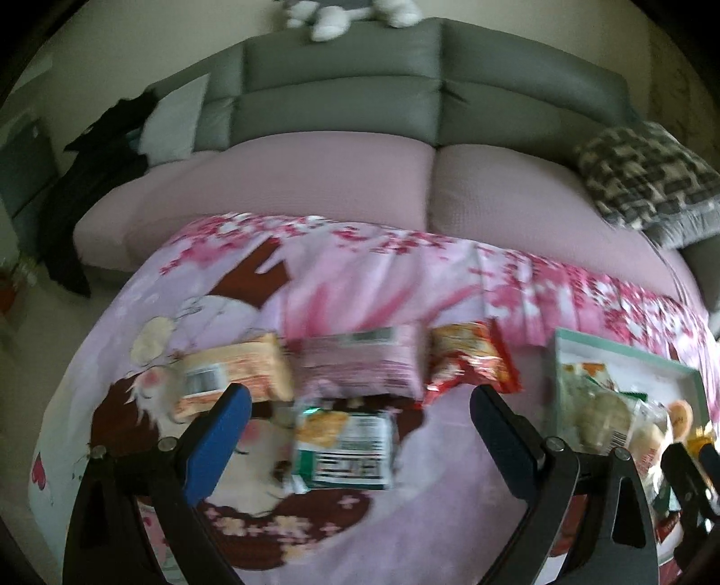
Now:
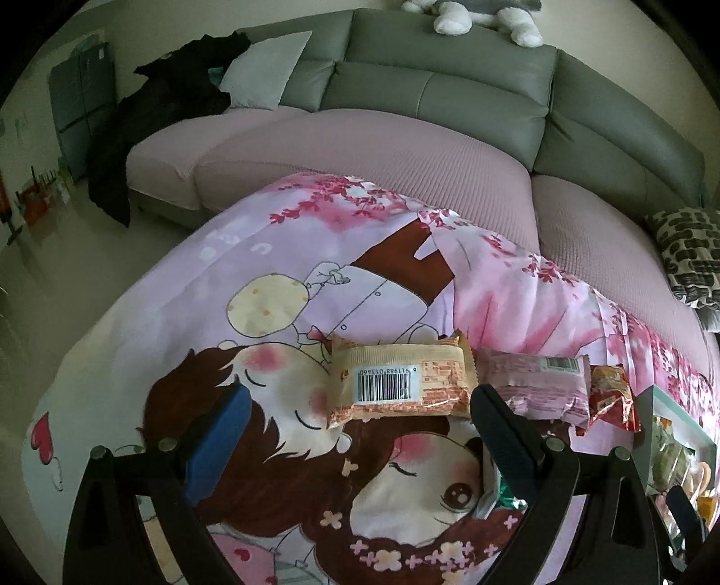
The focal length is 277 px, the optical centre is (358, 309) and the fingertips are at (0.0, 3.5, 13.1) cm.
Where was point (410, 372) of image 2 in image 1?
[216, 368]
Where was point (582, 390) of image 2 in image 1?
[395, 359]
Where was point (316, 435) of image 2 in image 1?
[180, 427]
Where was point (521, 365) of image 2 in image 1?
[320, 346]
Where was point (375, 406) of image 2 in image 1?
[197, 398]
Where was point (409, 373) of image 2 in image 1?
[215, 370]
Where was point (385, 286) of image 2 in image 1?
[228, 305]
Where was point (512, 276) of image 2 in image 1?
[356, 260]
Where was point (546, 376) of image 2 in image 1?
[345, 353]
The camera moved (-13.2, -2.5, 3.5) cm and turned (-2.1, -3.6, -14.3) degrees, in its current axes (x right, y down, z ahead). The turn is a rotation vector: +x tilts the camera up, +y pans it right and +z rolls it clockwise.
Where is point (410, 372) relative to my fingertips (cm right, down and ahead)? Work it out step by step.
Same point in image 1: (216, 368)
Lens distortion: too large to triangulate
Depth by eye ≈ 15.6 cm
Right of the camera = (x - centre x) * depth / focal length = (410 - 358) * 15.6 / 277 = 2.9 cm
Down from the camera = (y - centre y) * depth / focal length = (372 - 309) * 15.6 / 277 = 3.5 cm
From the fingertips = (right, down, depth) - fingertips = (2.9, 3.5, 15.6) - (0.0, 3.5, 13.1) = (2.9, 0.0, 2.5) cm
Between the fingers? no
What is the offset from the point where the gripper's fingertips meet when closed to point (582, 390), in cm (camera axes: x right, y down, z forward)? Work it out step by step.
Same point in image 1: (395, 359)
Lens distortion: too large to triangulate
Depth by eye ≈ 14.2 cm
Right of the camera ≈ 15.8 cm
Down from the camera ≈ 5.7 cm
From the fingertips = (right, down, depth) - fingertips = (15.8, 5.7, 14.2) - (0.0, 3.5, 13.1) = (15.8, 2.2, 1.1) cm
Between the fingers? no
